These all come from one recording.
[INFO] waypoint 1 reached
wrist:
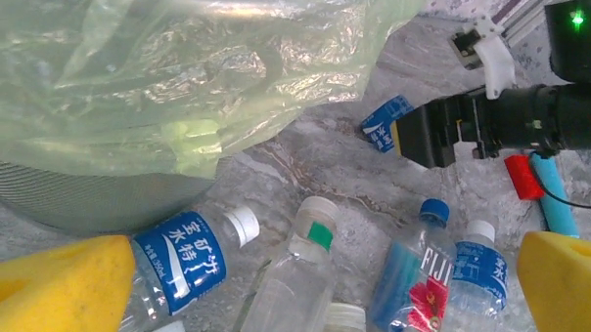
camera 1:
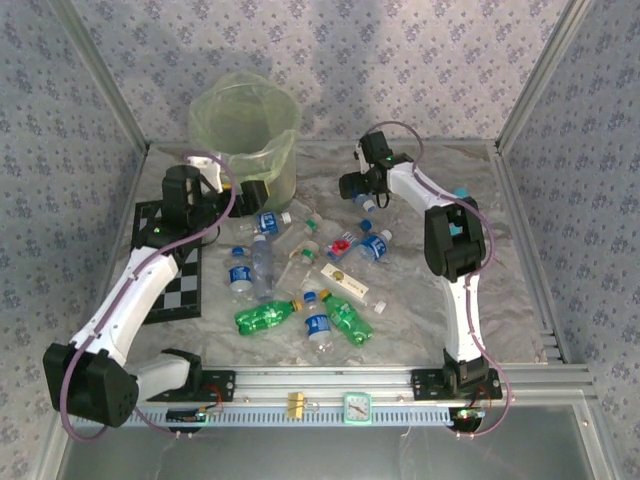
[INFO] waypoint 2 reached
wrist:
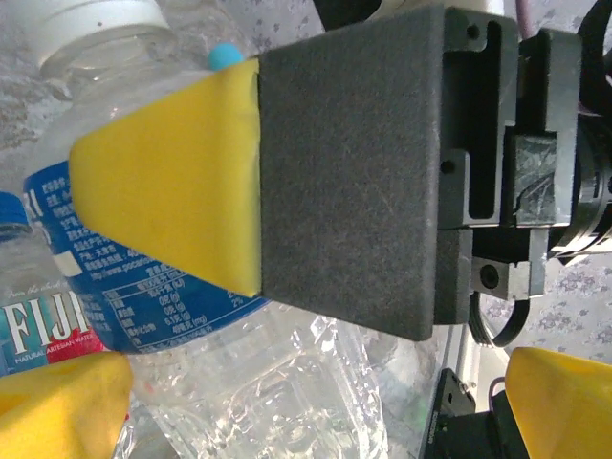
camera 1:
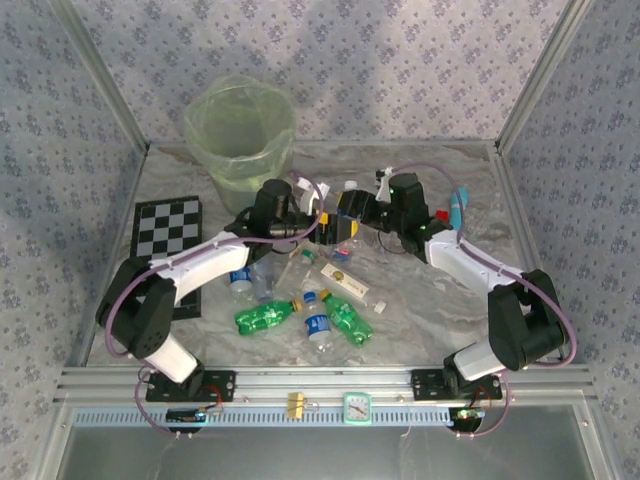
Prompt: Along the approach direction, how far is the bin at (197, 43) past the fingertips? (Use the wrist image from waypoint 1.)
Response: 2.0 cm

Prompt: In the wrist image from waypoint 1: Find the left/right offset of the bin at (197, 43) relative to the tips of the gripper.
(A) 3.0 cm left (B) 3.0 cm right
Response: (A) 3.0 cm left

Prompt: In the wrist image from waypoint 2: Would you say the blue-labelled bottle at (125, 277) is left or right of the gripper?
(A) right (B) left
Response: (B) left

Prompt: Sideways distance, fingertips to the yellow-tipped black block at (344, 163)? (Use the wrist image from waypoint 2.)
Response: 0.4 cm right

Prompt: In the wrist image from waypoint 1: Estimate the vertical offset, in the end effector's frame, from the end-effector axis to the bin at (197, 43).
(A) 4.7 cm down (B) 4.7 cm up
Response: (B) 4.7 cm up

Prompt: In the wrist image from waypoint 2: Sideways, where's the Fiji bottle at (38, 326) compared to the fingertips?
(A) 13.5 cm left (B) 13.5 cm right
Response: (A) 13.5 cm left

